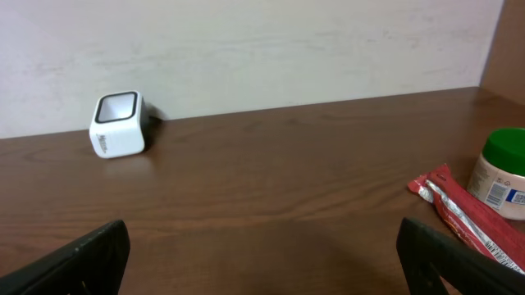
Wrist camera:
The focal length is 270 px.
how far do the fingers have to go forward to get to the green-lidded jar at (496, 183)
Approx. 17.3 cm.

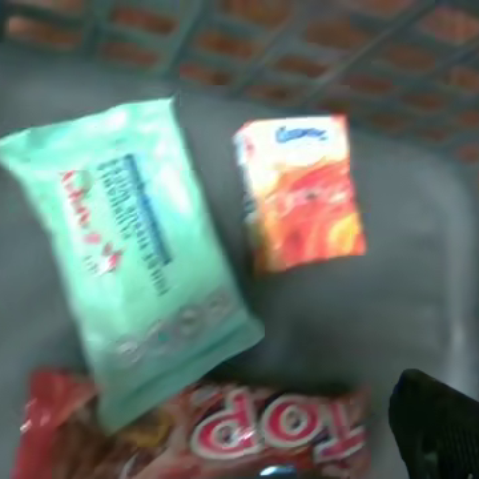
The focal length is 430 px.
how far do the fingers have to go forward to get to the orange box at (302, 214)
Approx. 12.0 cm.

